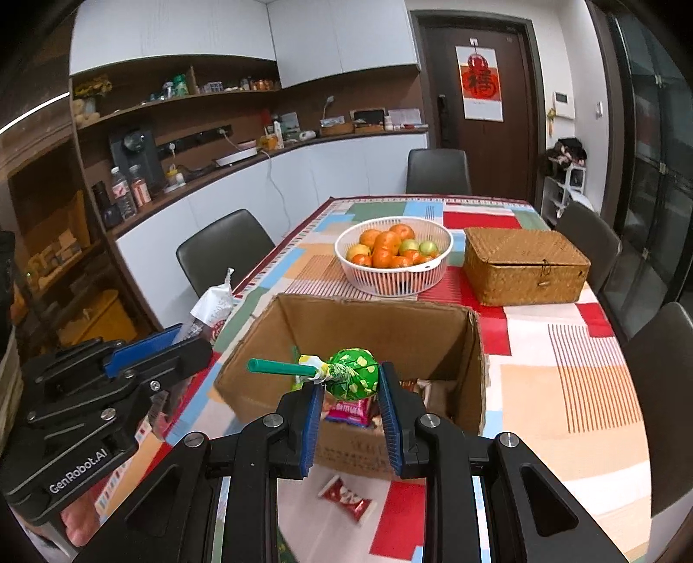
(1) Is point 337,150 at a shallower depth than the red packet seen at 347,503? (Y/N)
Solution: N
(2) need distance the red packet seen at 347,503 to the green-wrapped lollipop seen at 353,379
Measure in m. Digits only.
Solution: 0.219
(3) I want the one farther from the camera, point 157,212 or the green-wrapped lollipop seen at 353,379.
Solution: point 157,212
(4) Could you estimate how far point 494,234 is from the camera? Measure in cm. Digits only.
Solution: 47.4
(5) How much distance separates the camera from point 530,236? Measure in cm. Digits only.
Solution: 45.9
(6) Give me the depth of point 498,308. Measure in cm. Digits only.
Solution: 43.8
